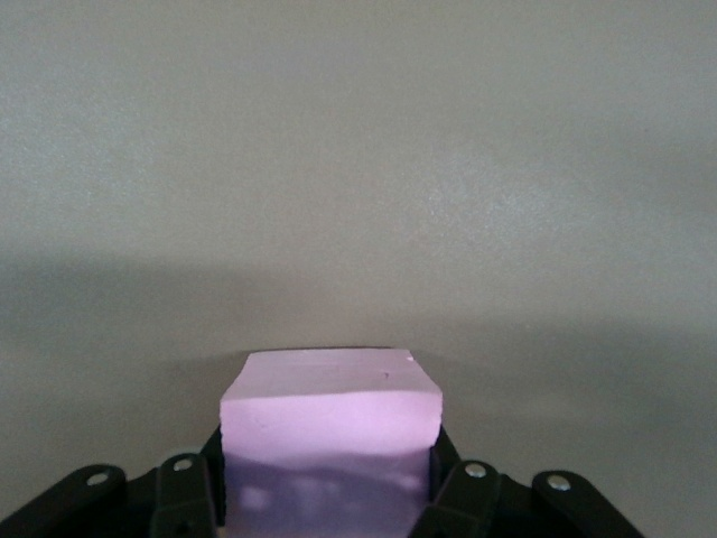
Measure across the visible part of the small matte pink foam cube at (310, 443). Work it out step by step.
Real size ≈ 6.0 cm
Edges: (222, 443), (433, 443)
Apparent size = 433 - 222 = 211 px
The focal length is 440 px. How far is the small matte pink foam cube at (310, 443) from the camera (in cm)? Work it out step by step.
Depth = focal length * real size / apparent size = 440 * 6.0 / 211 = 12.5 cm
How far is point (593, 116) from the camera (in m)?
0.19
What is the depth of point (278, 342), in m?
0.18
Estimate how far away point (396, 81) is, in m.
0.18
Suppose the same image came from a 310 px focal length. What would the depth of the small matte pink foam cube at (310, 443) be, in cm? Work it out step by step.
Depth = focal length * real size / apparent size = 310 * 6.0 / 211 = 8.8 cm
